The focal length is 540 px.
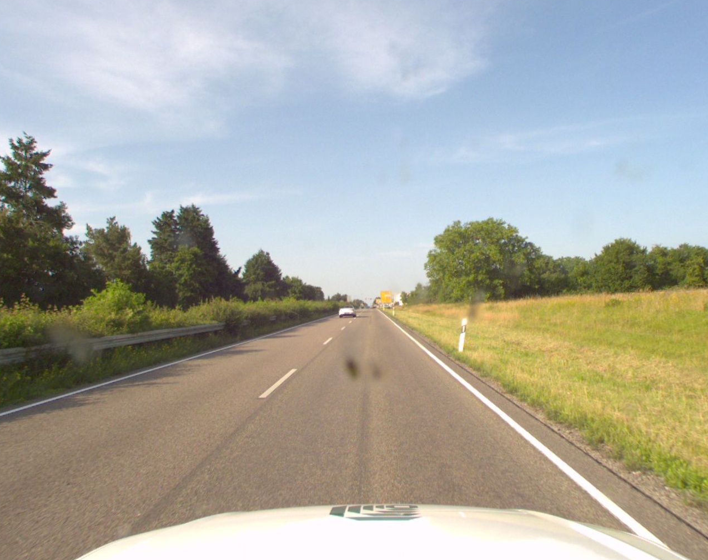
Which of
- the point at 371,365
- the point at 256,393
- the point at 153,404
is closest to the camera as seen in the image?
the point at 153,404

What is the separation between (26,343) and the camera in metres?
10.5

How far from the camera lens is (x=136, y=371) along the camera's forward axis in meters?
13.1

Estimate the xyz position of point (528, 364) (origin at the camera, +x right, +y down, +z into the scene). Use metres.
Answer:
(3.88, 1.86, 11.79)

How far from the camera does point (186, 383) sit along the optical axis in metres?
10.8

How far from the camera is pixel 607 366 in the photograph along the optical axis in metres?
12.6

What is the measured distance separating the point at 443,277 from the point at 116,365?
5140 centimetres

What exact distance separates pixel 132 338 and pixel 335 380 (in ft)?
24.5

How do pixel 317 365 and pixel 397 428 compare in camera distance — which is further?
pixel 317 365

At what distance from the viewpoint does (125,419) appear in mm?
7362

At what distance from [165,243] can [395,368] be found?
72.3m

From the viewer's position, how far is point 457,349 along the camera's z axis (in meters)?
17.2

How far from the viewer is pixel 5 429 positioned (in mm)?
6899

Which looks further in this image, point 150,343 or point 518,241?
point 518,241

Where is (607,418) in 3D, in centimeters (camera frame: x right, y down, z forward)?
(315, 171, 655)

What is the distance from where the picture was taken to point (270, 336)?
2744cm

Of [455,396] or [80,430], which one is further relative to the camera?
[455,396]

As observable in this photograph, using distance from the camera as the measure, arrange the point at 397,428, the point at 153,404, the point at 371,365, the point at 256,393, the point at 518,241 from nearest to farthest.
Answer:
the point at 397,428 < the point at 153,404 < the point at 256,393 < the point at 371,365 < the point at 518,241

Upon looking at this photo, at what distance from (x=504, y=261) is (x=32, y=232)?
44.1 metres

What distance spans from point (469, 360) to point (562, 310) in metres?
19.6

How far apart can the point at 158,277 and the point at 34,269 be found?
27.8 meters

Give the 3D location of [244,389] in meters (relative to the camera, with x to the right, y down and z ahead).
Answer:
(-1.99, 1.98, 9.81)

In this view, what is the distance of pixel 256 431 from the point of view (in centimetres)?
652
